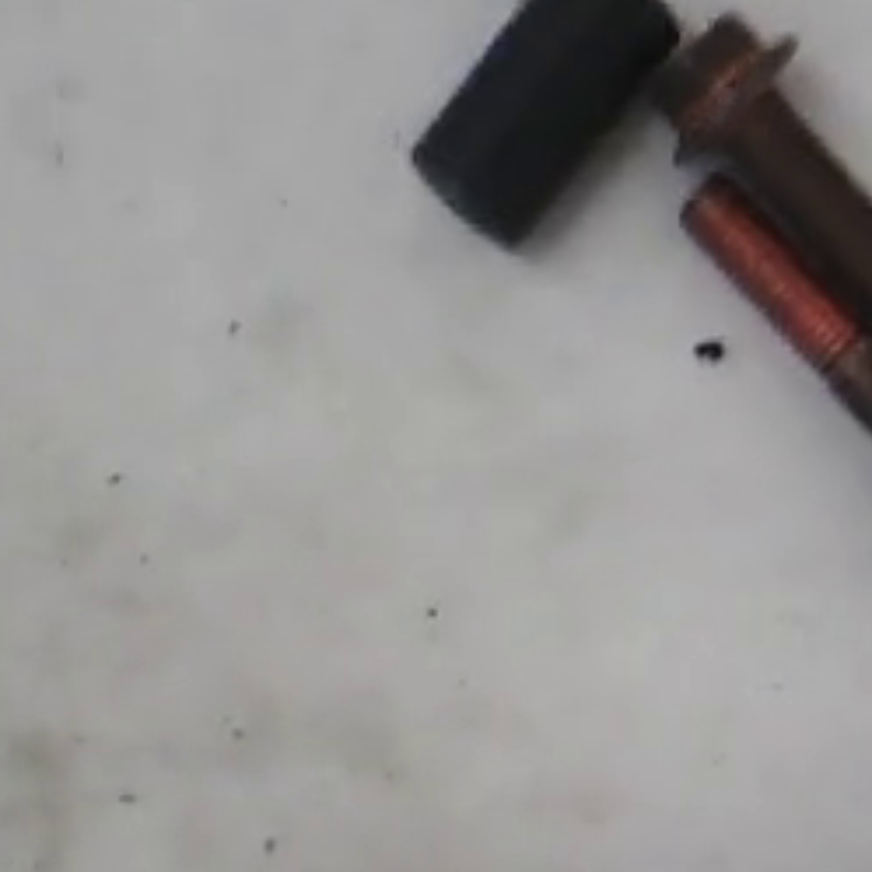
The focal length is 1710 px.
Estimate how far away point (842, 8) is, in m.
0.223
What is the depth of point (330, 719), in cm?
23.2
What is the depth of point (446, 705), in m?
0.232
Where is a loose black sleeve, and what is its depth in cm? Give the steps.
Location: (541, 92)
Edge pixels: (487, 47), (604, 135)
Size in pixels = √((604 − 487)² + (135 − 47)²) = 146 px
Actual size ≈ 1.8 cm
Depth = focal length × actual size ÷ size in pixels = 1710 × 1.8 ÷ 146 = 21.1 cm
